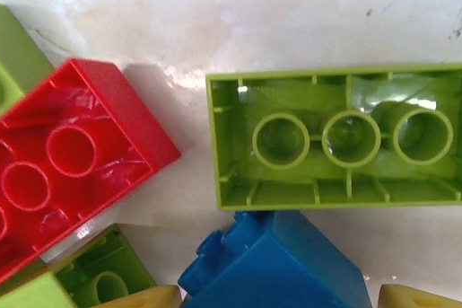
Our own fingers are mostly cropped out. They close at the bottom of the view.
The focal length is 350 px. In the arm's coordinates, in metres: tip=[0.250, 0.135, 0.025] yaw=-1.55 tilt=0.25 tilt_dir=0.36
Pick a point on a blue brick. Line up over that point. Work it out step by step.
Blue brick: at (278, 295)
Going straight down, the gripper lands at: (280, 302)
Offset right in the image ≈ 0.000 m
Offset up in the image ≈ 0.009 m
Image right, in the arm's axes = (cos(yaw), sin(yaw)) = (cos(-1.55), sin(-1.55)) = (0.021, -1.000)
Image up, in the arm's axes = (-sin(yaw), cos(yaw)) = (1.000, 0.021)
Move = offset right × image right + offset up × image up = 0.000 × (0.021, -1.000) + 0.009 × (1.000, 0.021) = (0.009, 0.000) m
Target = tip + move = (0.250, 0.135) + (0.009, 0.000) = (0.259, 0.135) m
Length of the move = √(0.009² + 0.000²) = 0.009 m
Lined up already (within 0.02 m)? 0.009 < 0.02, so yes
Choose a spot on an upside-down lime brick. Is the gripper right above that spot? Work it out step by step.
Upside-down lime brick: at (354, 138)
Going straight down, the gripper lands at: (280, 302)
Offset right in the image ≈ 0.019 m
Offset up in the image ≈ 0.042 m
Image right, in the arm's axes = (cos(yaw), sin(yaw)) = (cos(-1.55), sin(-1.55)) = (0.021, -1.000)
Image up, in the arm's axes = (-sin(yaw), cos(yaw)) = (1.000, 0.021)
Move = offset right × image right + offset up × image up = 0.019 × (0.021, -1.000) + 0.042 × (1.000, 0.021) = (0.042, -0.018) m
Target = tip + move = (0.250, 0.135) + (0.042, -0.018) = (0.292, 0.117) m
Length of the move = √(0.042² + (-0.018)²) = 0.046 m
Lined up (within 0.02 m)? 0.046 ≥ 0.02, so no
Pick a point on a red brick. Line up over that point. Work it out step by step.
Red brick: at (64, 165)
Going straight down, the gripper lands at: (280, 302)
Offset right in the image ≈ -0.053 m
Offset up in the image ≈ 0.036 m
Image right, in the arm's axes = (cos(yaw), sin(yaw)) = (cos(-1.55), sin(-1.55)) = (0.021, -1.000)
Image up, in the arm's axes = (-sin(yaw), cos(yaw)) = (1.000, 0.021)
Move = offset right × image right + offset up × image up = -0.053 × (0.021, -1.000) + 0.036 × (1.000, 0.021) = (0.035, 0.054) m
Target = tip + move = (0.250, 0.135) + (0.035, 0.054) = (0.285, 0.189) m
Length of the move = √(0.035² + 0.054²) = 0.064 m
Lined up already (within 0.02 m)? 0.064 ≥ 0.02, so no
